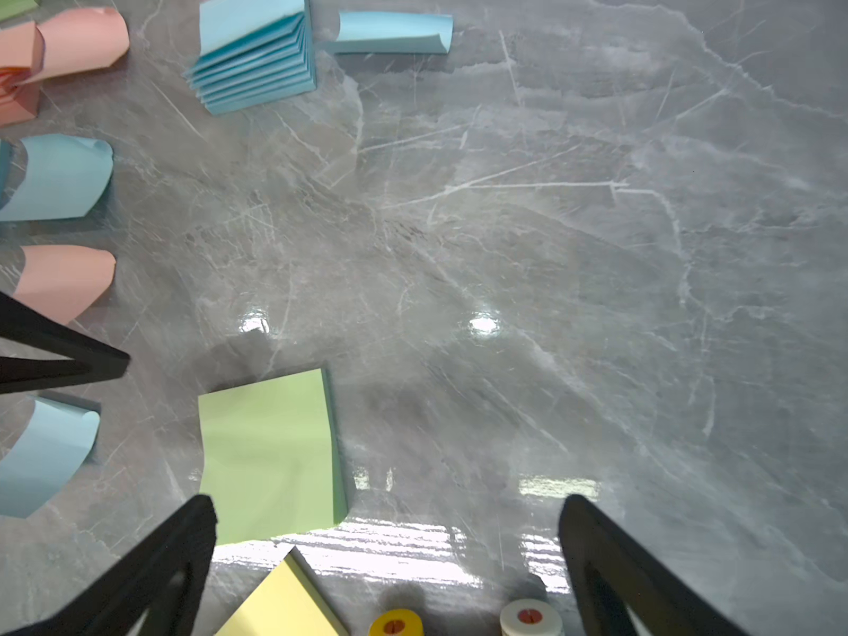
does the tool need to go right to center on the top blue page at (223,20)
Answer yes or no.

No.

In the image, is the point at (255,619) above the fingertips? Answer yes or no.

No.

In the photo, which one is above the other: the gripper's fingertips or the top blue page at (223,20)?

The top blue page at (223,20).

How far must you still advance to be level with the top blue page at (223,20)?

~239 millimeters.

